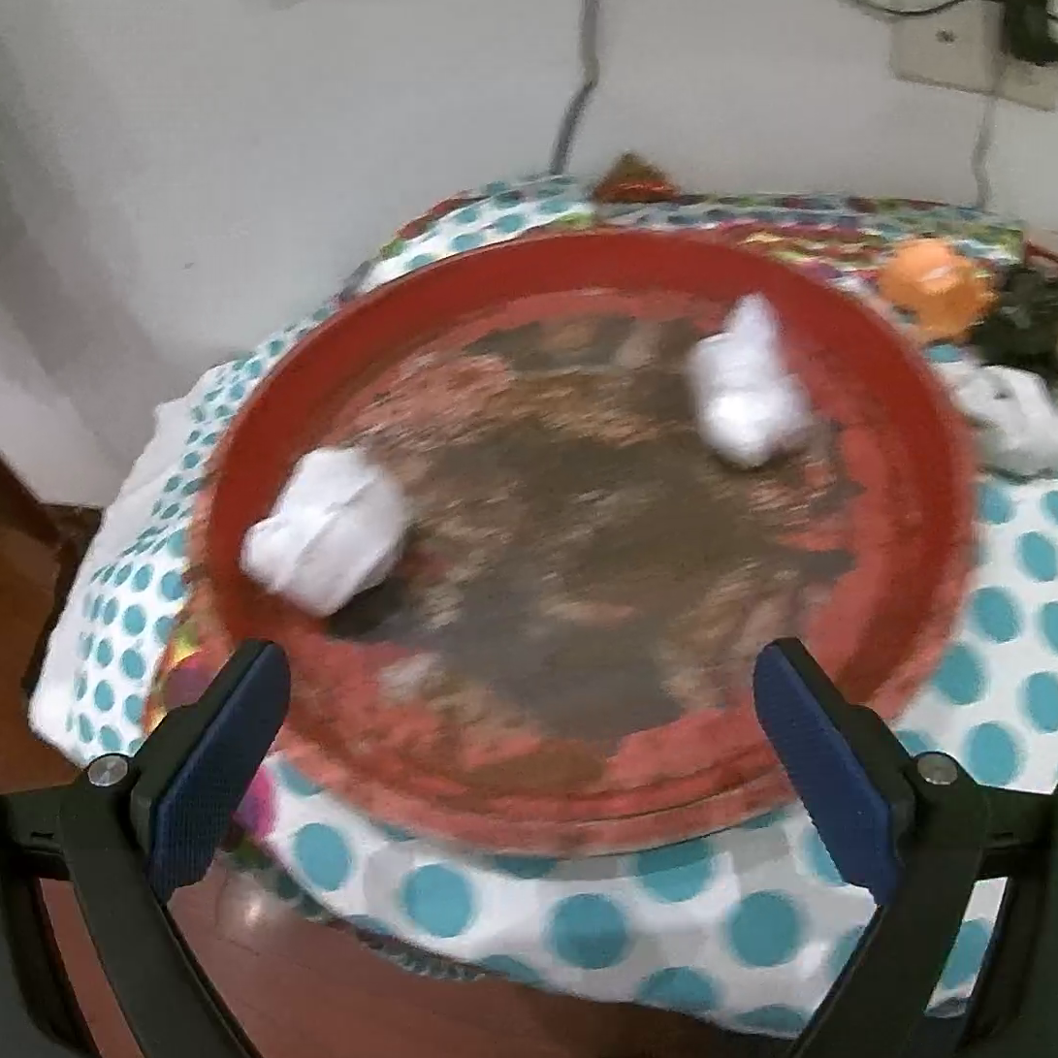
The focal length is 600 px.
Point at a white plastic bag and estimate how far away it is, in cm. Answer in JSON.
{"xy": [332, 533], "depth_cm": 20.0}
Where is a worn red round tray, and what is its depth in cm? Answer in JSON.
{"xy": [542, 687], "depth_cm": 19.1}
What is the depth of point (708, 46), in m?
0.35
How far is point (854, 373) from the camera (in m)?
0.26
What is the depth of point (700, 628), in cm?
19.5
